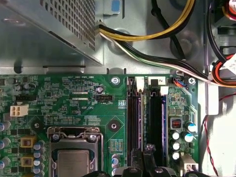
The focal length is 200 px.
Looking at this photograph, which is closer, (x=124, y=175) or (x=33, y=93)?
(x=124, y=175)

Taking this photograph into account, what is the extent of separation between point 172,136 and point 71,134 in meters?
0.094

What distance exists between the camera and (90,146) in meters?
0.186

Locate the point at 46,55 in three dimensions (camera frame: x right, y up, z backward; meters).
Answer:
(-0.048, 0.022, -0.135)

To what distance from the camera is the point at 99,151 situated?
0.617 feet

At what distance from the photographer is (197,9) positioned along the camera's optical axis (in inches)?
7.49

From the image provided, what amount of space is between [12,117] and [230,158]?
0.220 m

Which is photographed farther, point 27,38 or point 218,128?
point 218,128

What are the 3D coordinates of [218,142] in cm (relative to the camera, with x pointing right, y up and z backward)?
(10.2, -5.5, -19.3)

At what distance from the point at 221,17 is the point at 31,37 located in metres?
0.159

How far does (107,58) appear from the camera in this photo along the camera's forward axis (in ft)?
0.654

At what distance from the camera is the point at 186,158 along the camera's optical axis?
16.9cm

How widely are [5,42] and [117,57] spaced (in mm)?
117

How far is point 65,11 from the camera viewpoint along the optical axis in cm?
9.2

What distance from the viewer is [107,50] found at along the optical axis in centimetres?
19.9

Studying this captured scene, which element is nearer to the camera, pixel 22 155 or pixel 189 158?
pixel 189 158

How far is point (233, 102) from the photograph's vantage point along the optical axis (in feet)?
0.634
